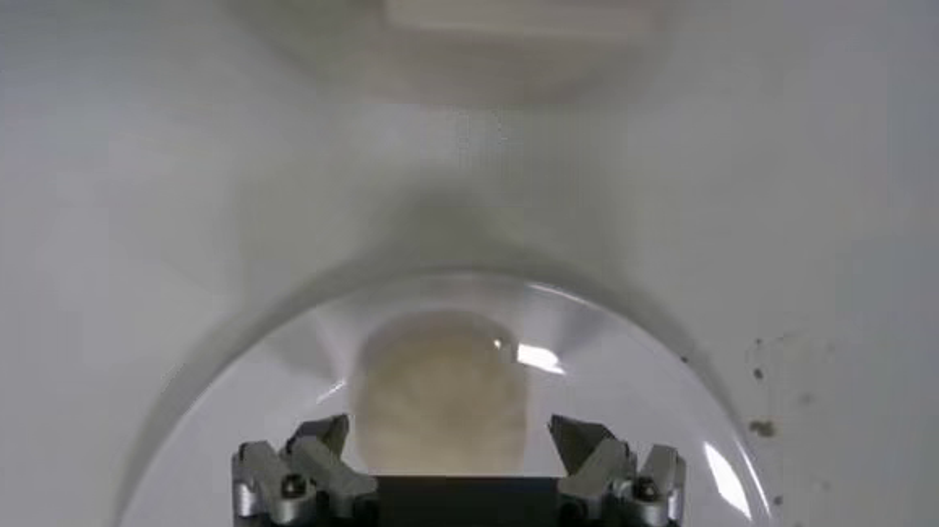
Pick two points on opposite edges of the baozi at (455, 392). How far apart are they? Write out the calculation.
Physical size ~ 8.7 cm
Endpoints: (349, 392), (527, 392)
Size in the image = 527 - 349 = 178 px
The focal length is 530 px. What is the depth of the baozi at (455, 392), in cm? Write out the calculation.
Depth = focal length * physical size / size in the image = 530 * 8.7 / 178 = 25.9 cm
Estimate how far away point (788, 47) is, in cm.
30.2
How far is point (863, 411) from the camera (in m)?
0.288
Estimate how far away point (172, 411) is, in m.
0.250
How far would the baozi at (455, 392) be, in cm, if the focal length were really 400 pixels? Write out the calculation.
Depth = focal length * physical size / size in the image = 400 * 8.7 / 178 = 19.6 cm
